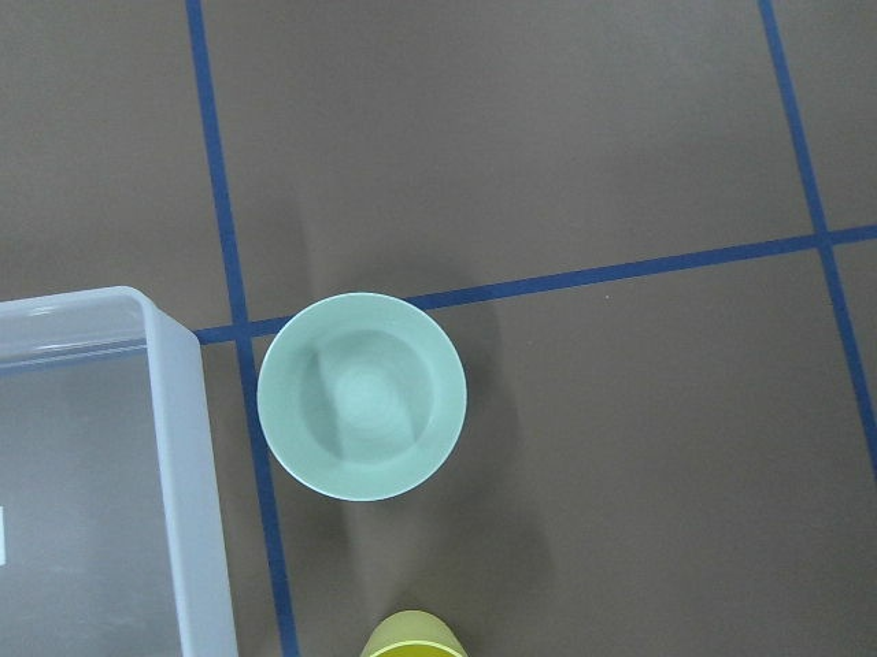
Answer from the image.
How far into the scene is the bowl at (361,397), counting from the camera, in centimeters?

About 40.4cm from the camera.

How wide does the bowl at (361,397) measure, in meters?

The bowl at (361,397): about 0.124m.

